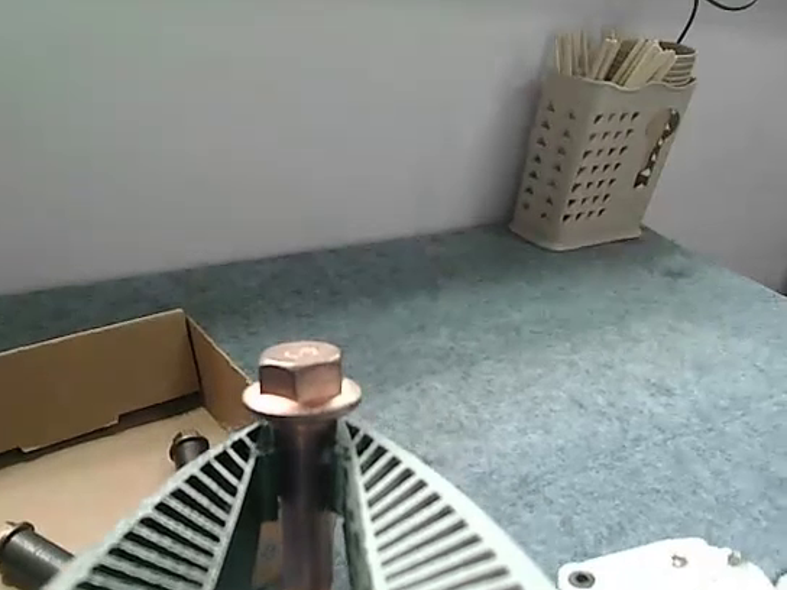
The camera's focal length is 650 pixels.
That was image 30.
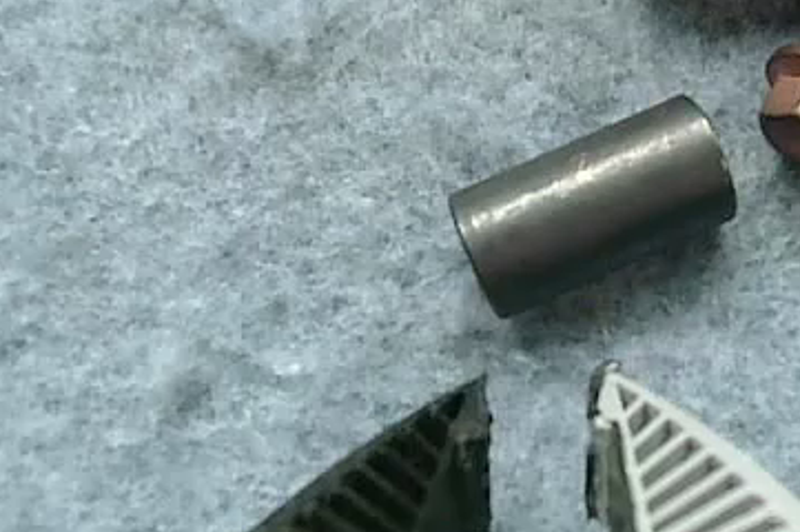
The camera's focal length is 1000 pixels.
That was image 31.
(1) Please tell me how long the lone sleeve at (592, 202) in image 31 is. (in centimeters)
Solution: 3.4 cm or so.
